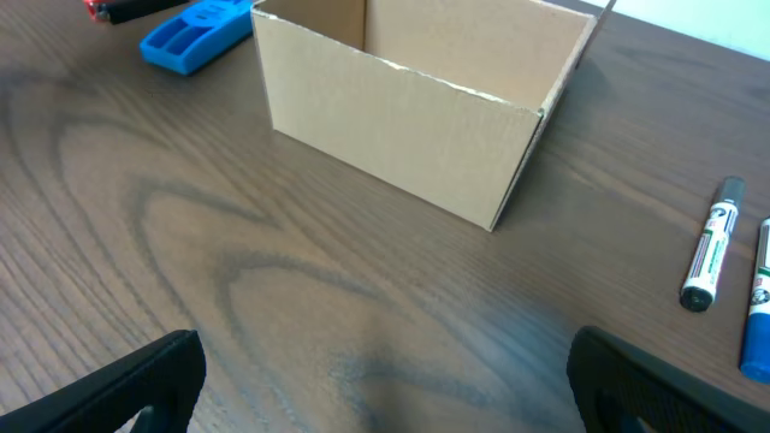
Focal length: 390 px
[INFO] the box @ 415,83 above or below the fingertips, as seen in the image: Above
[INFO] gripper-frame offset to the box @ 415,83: 1.8 cm to the right; 4.8 cm up; 15.4 cm forward
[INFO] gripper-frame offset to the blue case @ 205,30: 17.0 cm to the left; 7.8 cm up; 33.5 cm forward
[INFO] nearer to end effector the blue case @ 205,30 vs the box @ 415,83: The box
